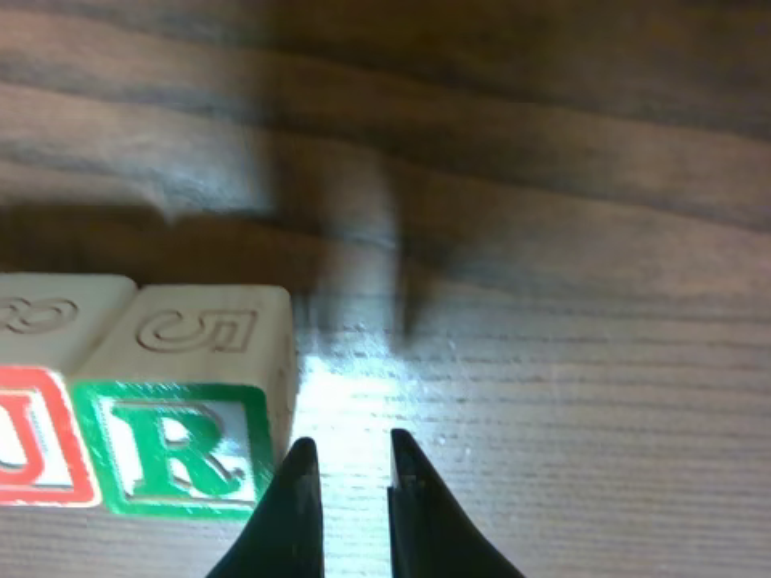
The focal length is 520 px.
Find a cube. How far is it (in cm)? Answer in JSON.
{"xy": [185, 386], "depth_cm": 7.6}
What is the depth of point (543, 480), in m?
0.12
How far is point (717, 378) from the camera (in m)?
0.11
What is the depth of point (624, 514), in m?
0.13
